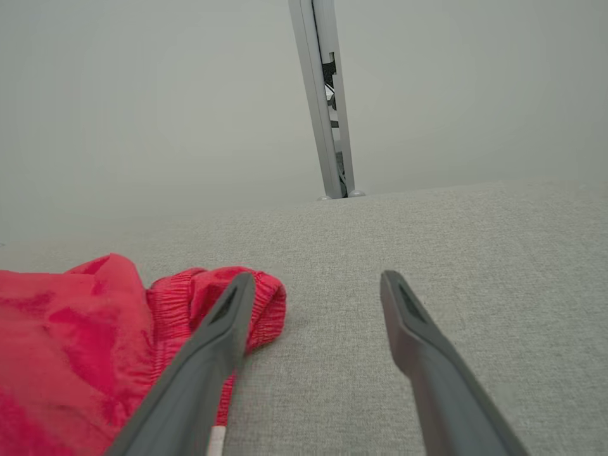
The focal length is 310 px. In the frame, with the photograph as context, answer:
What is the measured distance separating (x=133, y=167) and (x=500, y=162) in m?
0.72

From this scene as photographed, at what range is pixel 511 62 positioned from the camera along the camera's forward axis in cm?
46.5

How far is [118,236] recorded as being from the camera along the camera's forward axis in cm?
41.0

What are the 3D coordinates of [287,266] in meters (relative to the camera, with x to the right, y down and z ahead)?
(-0.014, 0.033, 0.270)

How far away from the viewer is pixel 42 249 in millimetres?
435

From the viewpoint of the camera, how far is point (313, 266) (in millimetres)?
263

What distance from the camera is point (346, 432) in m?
0.15

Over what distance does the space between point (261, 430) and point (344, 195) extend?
0.52 meters

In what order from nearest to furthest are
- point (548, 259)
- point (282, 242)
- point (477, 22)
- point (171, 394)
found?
point (171, 394) → point (548, 259) → point (282, 242) → point (477, 22)

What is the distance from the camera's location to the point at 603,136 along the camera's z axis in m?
0.50

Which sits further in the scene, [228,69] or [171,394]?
[228,69]

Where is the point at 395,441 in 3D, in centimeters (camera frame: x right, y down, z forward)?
(4.3, 10.1, 14.6)

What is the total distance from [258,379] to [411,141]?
49.9cm

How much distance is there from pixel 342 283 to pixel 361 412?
0.314 feet

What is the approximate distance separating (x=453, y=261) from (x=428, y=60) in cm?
38.9

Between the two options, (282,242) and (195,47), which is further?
(195,47)

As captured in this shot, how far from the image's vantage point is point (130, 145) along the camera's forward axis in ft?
2.06

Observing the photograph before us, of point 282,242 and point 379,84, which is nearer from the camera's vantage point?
point 282,242

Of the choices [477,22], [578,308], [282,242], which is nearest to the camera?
[578,308]

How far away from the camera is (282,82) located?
20.97 inches

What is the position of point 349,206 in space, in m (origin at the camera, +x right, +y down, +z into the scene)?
(0.052, -0.025, 0.361)

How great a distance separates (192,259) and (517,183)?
35.3 cm

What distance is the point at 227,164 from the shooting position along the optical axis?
0.63m
